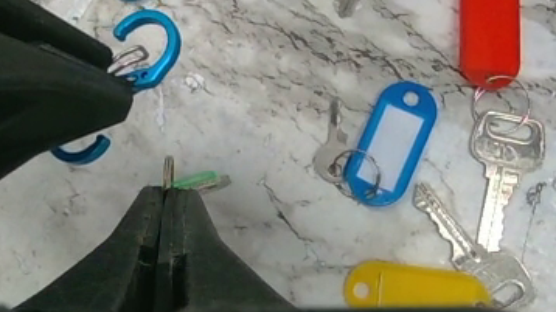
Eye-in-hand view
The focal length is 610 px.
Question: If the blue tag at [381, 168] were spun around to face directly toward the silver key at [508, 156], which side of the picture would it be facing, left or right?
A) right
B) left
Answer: A

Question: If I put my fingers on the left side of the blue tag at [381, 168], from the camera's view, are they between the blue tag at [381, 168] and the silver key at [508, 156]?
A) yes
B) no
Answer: B

